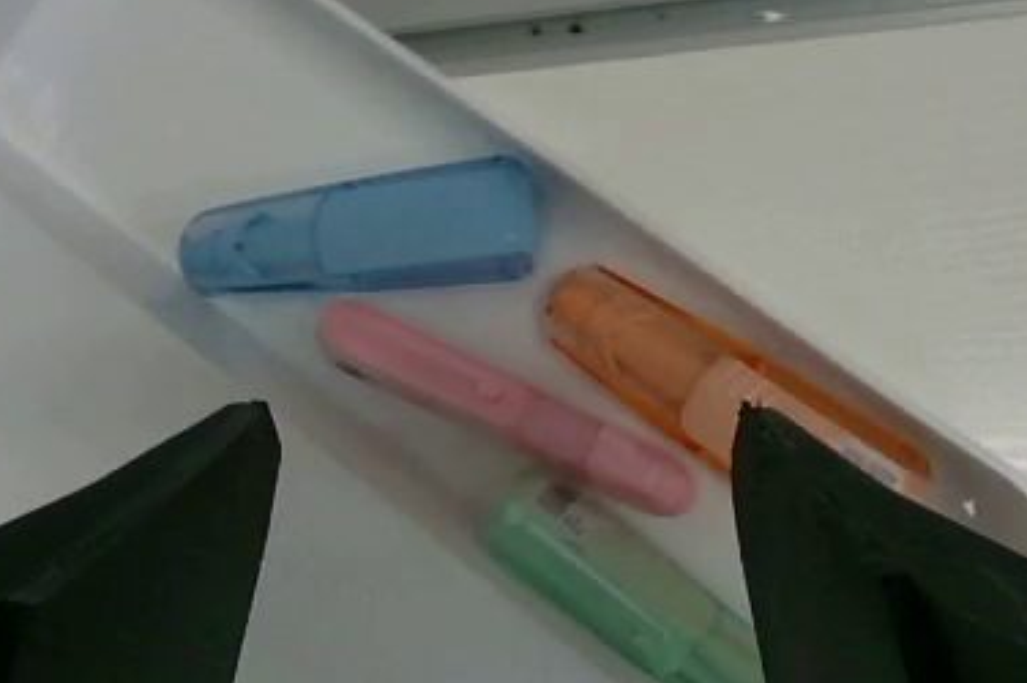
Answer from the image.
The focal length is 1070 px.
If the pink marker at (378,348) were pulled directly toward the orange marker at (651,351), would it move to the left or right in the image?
right

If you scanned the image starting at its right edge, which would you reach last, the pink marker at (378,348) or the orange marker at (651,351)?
the pink marker

